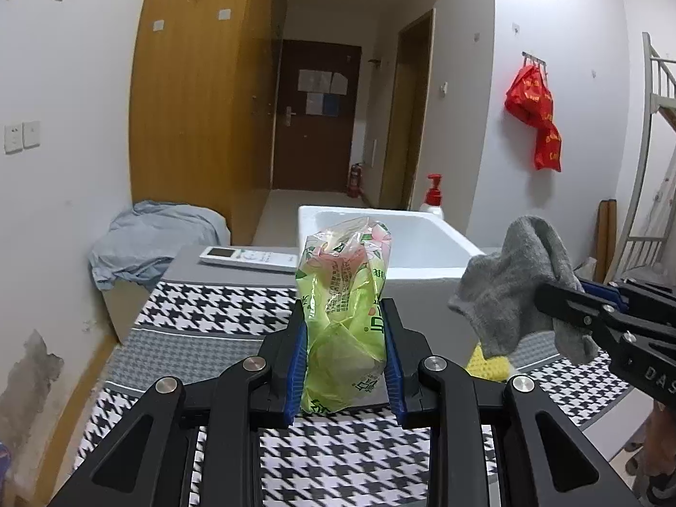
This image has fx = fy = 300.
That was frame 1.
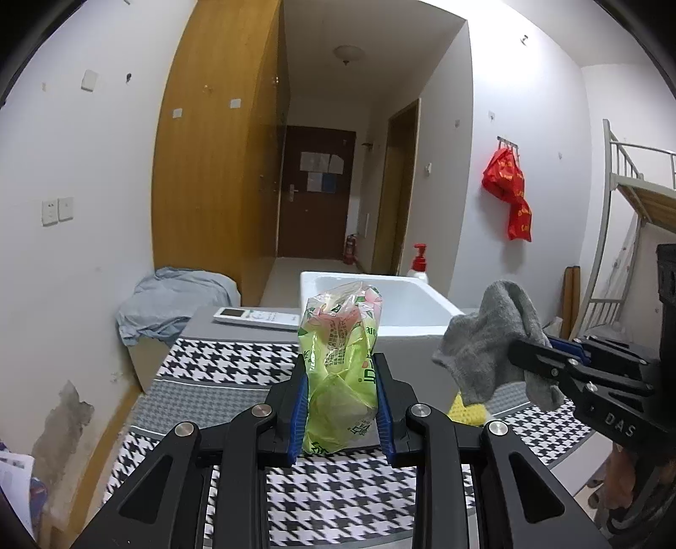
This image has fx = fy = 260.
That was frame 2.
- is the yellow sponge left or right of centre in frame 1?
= right
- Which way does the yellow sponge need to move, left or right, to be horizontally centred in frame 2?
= left
